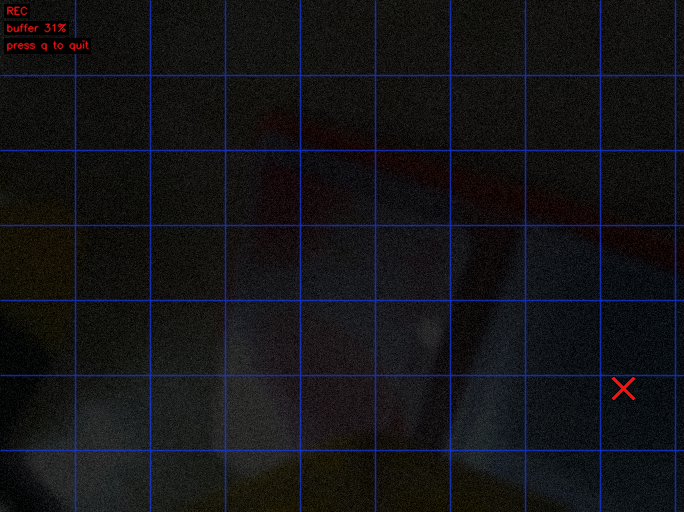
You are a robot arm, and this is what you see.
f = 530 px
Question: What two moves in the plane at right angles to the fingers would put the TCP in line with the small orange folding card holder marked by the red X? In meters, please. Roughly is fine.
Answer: 0.05 m to the right / 0.01 m up

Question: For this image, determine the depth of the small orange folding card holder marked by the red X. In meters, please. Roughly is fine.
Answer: ~0.09 m

